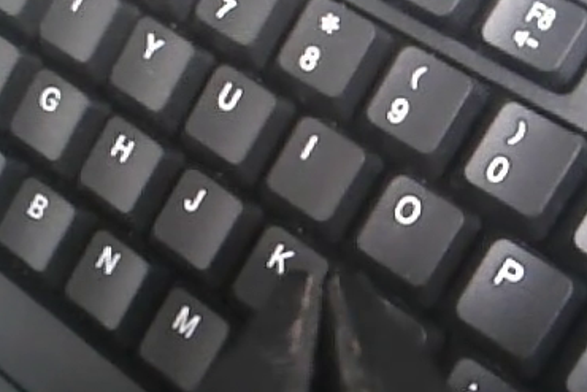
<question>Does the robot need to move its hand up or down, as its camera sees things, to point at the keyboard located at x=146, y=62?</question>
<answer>up</answer>
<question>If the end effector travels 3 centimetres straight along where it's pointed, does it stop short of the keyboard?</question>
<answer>yes</answer>
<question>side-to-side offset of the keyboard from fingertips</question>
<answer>left by 3.2 centimetres</answer>
